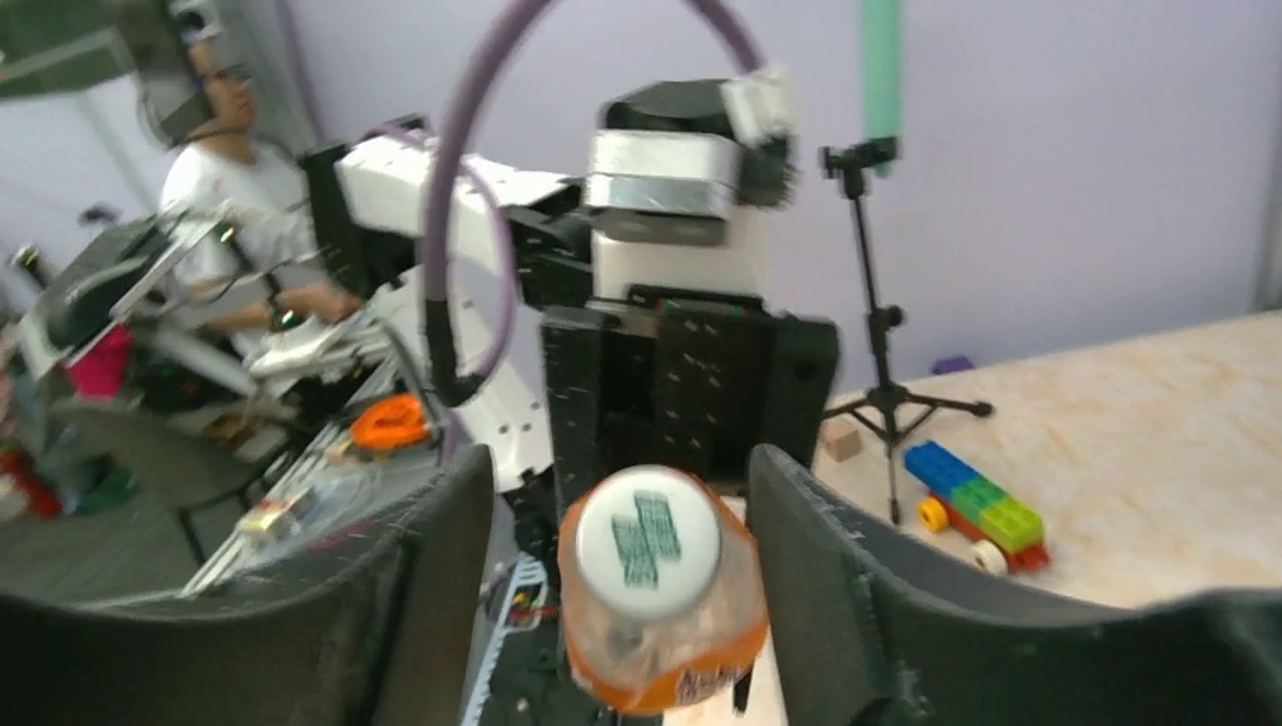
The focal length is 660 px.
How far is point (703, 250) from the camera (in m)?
0.218
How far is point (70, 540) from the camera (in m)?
2.662
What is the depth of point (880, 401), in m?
0.648
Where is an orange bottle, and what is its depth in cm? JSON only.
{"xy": [665, 623], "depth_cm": 12.3}
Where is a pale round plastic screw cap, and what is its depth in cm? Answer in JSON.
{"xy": [647, 536], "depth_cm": 12.8}
